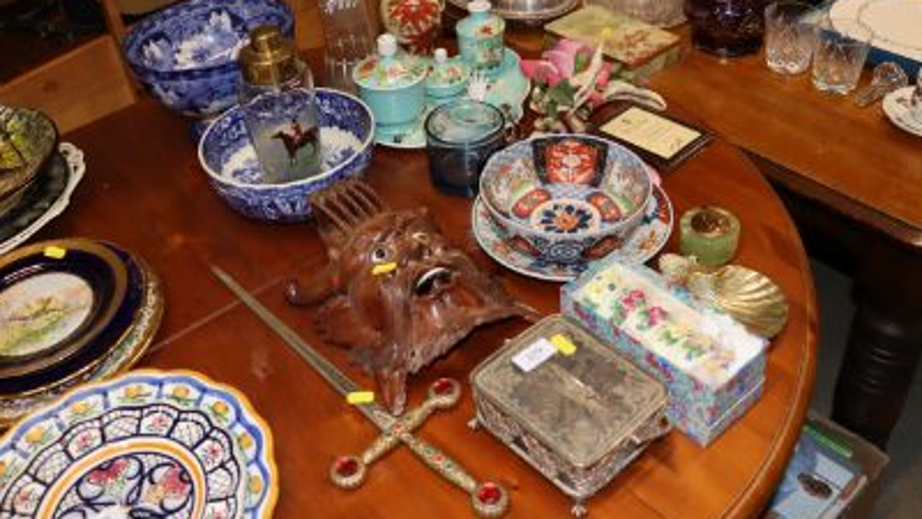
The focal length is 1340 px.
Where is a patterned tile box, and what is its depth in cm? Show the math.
Position in the image: (671, 342)
Endpoints: (584, 273), (750, 407)
Span in the image = √((750 - 584)² + (407 - 273)²) = 213 px
Actual span ≈ 20.8 cm
Distance from the camera = focal length × actual span / span in the image = 1340 × 20.8 / 213 = 130.9 cm
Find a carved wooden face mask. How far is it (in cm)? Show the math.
Position in the image: (395, 289)
Endpoints: (314, 211), (455, 344)
Span in the image = √((455 - 314)² + (344 - 211)²) = 194 px
Actual span ≈ 20.1 cm
Distance from the camera = focal length × actual span / span in the image = 1340 × 20.1 / 194 = 138.8 cm
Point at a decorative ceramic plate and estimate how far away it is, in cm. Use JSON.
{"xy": [123, 474], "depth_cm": 131.3}
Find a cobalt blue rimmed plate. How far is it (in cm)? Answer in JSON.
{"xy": [31, 314], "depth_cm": 148.9}
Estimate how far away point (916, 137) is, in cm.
165.8
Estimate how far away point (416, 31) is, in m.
1.875
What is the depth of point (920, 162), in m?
1.615
